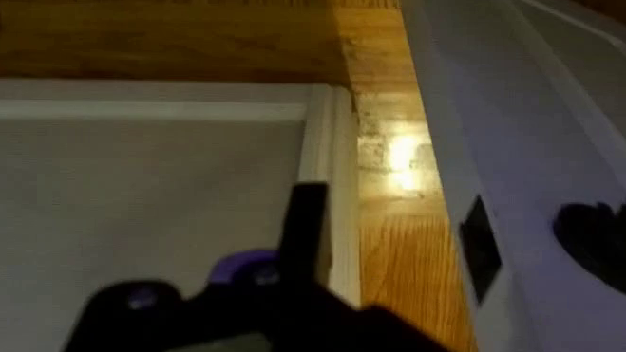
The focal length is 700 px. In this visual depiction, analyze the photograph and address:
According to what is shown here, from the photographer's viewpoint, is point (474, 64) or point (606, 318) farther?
point (474, 64)

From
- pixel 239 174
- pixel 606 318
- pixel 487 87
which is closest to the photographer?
pixel 606 318

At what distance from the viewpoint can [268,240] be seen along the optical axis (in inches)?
34.73

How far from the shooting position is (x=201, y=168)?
1026 millimetres

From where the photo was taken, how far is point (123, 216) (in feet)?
3.024

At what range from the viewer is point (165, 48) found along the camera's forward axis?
1.274m

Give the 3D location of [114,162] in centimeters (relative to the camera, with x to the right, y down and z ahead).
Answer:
(-27.9, -2.0, 103.1)

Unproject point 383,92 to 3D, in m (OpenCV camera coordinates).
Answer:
(0.131, -0.155, 1.276)

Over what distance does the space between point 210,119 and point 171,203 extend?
9.77 inches

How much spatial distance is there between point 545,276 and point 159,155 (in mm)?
849

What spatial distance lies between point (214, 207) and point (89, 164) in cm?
21.2

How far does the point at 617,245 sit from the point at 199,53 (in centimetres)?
106.3

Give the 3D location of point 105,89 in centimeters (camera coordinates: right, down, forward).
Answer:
(-34.1, -14.5, 120.1)

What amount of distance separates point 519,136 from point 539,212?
0.314ft

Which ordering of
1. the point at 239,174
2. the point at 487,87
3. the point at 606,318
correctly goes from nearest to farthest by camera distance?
the point at 606,318 → the point at 487,87 → the point at 239,174

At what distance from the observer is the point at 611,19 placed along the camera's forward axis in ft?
3.713

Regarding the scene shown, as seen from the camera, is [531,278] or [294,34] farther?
[294,34]

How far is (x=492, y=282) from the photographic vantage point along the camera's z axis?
0.905 feet

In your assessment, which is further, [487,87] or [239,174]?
[239,174]

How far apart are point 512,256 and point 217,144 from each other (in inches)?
33.36

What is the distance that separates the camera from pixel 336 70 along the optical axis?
49.81 inches

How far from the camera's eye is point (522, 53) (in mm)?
617

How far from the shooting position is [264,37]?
124.9 cm
